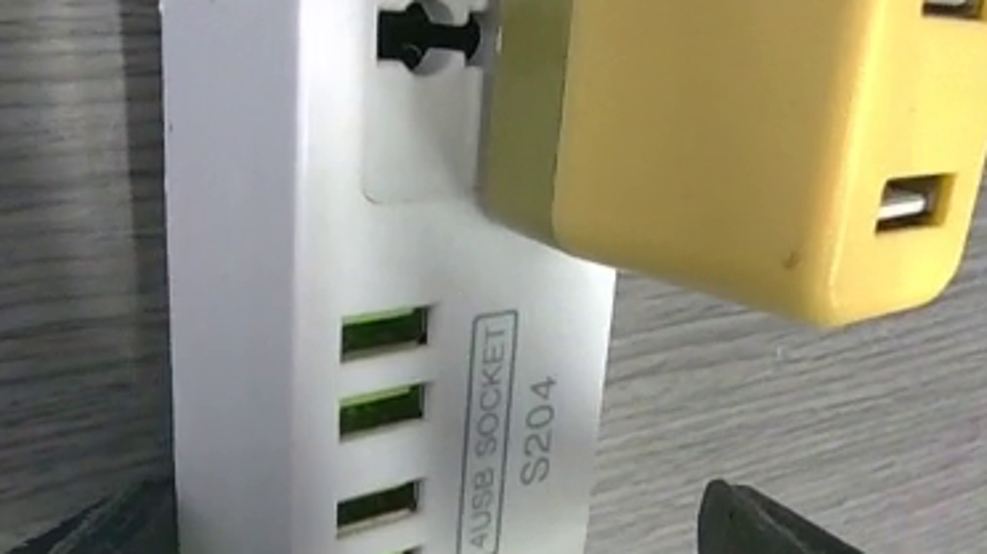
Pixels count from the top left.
If a robot told to pick up whichever of the yellow plug or the white power strip is on the right grabbed the wrong one, which did it grab? Answer in JSON.
Answer:
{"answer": "the white power strip"}
If you faced the camera, which of your ears, right or left, would be nearer to the yellow plug? Answer in JSON.
Answer:
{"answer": "left"}
